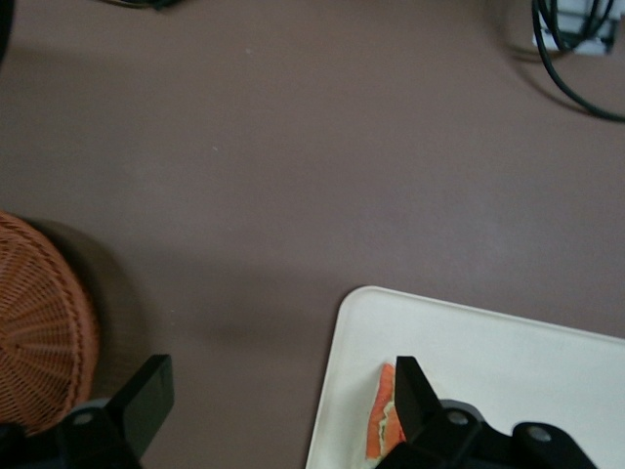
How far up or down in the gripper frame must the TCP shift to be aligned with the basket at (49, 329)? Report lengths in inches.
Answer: down: 3.3 inches
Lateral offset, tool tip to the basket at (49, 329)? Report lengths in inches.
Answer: left: 10.7 inches
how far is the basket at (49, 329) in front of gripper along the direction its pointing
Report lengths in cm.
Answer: 23.2 centimeters
